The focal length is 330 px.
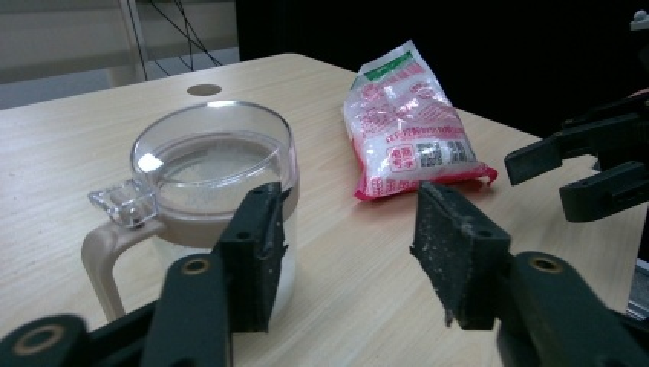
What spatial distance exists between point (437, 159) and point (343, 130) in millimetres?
151

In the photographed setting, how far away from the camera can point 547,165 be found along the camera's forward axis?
0.832ft

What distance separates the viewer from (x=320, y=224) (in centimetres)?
27.5

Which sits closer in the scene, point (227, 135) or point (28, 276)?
point (227, 135)

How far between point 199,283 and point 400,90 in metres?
0.34

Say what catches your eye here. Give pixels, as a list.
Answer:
- transparent flip lid [207,156]

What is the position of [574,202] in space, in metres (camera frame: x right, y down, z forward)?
(0.137, 0.010, 0.181)

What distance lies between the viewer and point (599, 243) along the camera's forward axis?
279mm

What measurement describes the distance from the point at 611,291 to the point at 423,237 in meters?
0.23

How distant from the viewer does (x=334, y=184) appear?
321 mm

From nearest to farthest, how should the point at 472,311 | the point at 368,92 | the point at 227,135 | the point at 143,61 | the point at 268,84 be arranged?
the point at 472,311 < the point at 227,135 < the point at 368,92 < the point at 268,84 < the point at 143,61

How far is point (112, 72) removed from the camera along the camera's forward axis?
144.3cm

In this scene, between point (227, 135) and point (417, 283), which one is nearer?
point (227, 135)

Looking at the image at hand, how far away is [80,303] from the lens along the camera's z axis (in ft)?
0.67

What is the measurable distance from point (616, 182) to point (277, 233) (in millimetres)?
191

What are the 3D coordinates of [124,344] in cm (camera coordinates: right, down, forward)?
(-3.8, 3.1, 6.3)

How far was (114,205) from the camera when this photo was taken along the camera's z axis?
12.5 cm

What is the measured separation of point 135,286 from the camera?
21.4 centimetres
